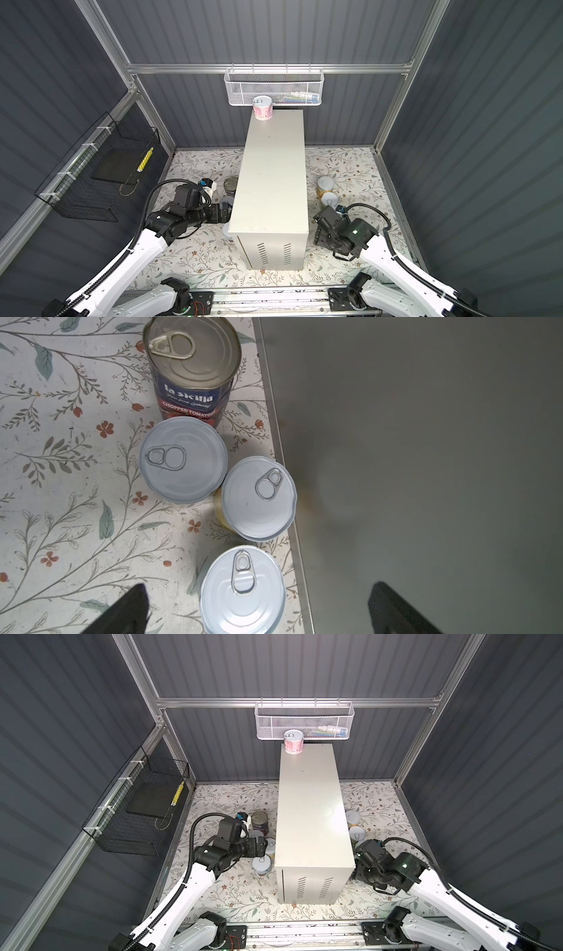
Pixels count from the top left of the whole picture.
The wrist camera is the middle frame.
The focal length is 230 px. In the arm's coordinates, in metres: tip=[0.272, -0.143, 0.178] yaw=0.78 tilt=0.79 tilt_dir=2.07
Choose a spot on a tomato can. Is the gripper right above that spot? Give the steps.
Tomato can: at (192, 367)
Where the gripper would land: (221, 566)
Gap right in the picture ≈ -0.035 m
Gap up in the picture ≈ 0.141 m
Picture right, in the arm's axes = (cos(yaw), sin(yaw)) = (cos(0.78), sin(0.78)) = (0.711, 0.703)
Picture up, in the arm's axes = (-sin(yaw), cos(yaw)) = (-0.703, 0.711)
Move = gap right × picture right + gap up × picture up = -0.035 × (0.711, 0.703) + 0.141 × (-0.703, 0.711) = (-0.124, 0.076) m
Target = tip + move = (0.272, -0.143) + (-0.124, 0.076) = (0.148, -0.067) m
Distance to move = √((-0.124)² + 0.076²) = 0.145 m
Lined up (within 0.02 m)? 0.145 ≥ 0.02, so no
